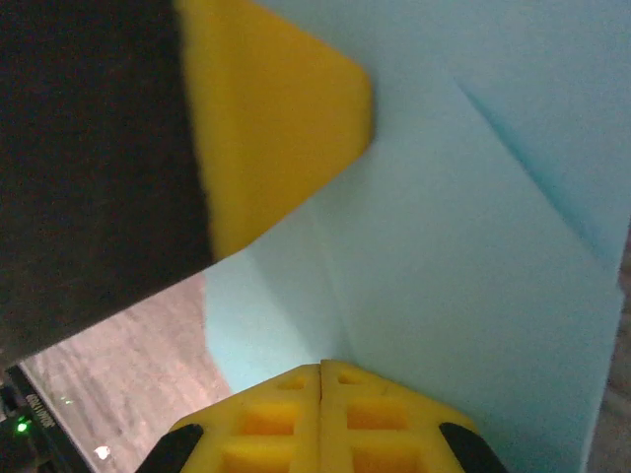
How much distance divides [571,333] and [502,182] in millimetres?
27

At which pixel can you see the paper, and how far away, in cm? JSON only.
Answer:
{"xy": [474, 247], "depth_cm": 6.9}

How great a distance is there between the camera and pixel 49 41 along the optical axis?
0.133 ft

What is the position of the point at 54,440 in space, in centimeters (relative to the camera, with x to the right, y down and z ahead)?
(-20.8, 16.2, 30.3)

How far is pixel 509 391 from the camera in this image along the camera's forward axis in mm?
71

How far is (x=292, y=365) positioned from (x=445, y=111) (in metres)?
0.077

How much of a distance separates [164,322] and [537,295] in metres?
0.133

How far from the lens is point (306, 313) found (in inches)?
3.94

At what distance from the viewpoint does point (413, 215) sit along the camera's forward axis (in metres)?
0.075

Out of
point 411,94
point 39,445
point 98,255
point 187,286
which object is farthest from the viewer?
point 39,445

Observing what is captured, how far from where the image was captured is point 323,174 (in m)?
0.064

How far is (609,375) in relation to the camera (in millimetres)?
60

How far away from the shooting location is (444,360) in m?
0.078

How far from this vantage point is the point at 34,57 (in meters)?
0.041

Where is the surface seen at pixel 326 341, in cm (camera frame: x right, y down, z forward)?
(0.3, 2.7, 9.8)

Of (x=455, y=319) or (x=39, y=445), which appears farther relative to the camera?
(x=39, y=445)

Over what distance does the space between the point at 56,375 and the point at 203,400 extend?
0.201 m

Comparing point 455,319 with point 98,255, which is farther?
point 455,319
